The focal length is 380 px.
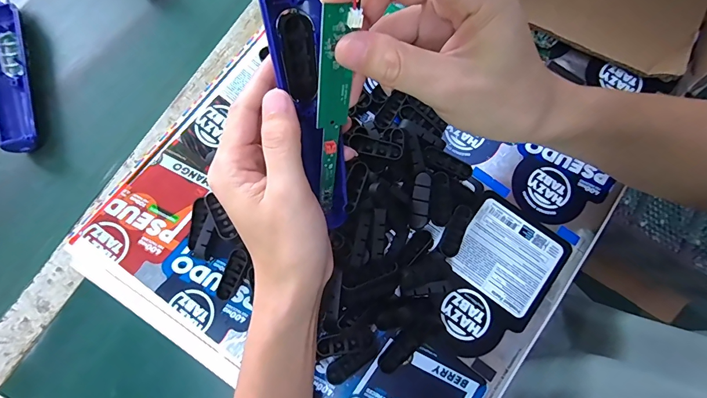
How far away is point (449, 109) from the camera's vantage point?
19.5cm

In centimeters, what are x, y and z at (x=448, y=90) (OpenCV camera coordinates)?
(4.7, -5.4, 18.7)

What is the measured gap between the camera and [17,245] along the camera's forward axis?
0.342 m

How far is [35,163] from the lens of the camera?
1.182 ft

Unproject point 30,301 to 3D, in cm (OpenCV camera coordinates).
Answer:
(-28.3, 9.0, 32.9)

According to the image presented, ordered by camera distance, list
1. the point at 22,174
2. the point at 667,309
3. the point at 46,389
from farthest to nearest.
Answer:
the point at 667,309, the point at 22,174, the point at 46,389

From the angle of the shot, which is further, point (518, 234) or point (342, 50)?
point (518, 234)

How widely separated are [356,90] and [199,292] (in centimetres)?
22.8

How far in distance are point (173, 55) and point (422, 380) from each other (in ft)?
1.360

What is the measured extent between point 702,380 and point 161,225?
43.3 cm

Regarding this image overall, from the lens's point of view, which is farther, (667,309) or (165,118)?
(667,309)

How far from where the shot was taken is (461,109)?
0.194 meters

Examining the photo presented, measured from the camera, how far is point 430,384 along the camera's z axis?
318 millimetres

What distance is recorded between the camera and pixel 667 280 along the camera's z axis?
29.58 inches

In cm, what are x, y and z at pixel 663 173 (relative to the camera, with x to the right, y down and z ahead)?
(22.7, -1.8, 27.5)

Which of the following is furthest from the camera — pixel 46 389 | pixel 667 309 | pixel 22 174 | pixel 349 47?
pixel 667 309

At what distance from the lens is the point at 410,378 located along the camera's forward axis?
1.047ft

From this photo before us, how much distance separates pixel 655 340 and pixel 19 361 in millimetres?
532

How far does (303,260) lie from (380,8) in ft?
0.466

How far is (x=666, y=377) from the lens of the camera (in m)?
0.282

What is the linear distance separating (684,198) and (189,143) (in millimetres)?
423

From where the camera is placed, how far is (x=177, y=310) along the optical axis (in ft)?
1.065

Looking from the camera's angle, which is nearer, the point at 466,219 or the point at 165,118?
the point at 466,219
